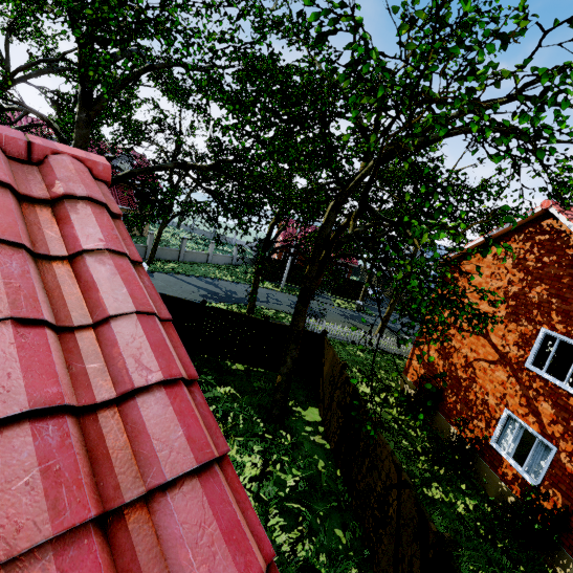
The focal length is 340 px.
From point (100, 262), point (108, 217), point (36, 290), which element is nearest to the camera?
point (36, 290)

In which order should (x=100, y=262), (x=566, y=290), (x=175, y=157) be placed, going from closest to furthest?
1. (x=100, y=262)
2. (x=566, y=290)
3. (x=175, y=157)

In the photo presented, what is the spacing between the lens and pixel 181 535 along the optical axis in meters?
1.31

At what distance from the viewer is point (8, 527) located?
1.00 m

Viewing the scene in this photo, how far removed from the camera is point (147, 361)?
1.66 meters

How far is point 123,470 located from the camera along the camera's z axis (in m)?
1.37

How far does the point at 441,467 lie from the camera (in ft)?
40.4

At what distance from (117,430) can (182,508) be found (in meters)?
0.43

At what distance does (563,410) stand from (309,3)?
39.5 ft

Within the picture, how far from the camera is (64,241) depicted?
197cm

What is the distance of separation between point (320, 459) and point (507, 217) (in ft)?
32.0

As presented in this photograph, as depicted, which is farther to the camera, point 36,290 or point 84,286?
point 84,286

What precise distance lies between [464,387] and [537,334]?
12.2 ft

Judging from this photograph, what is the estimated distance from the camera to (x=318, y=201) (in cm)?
1288

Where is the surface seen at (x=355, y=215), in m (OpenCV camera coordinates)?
(1.58, -1.64, 7.76)

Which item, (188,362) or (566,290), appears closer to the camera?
(188,362)

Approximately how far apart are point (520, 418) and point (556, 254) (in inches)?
218

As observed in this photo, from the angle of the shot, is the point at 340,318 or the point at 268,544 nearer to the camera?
the point at 268,544

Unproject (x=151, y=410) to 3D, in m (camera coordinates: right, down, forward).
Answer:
(-0.63, 0.57, 1.54)

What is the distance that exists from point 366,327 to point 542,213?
18.9 m

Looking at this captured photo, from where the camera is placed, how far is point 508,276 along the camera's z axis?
1311cm

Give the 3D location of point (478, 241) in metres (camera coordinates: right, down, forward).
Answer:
(8.28, -1.96, 14.80)

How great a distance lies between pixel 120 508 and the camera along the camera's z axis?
1.31 m
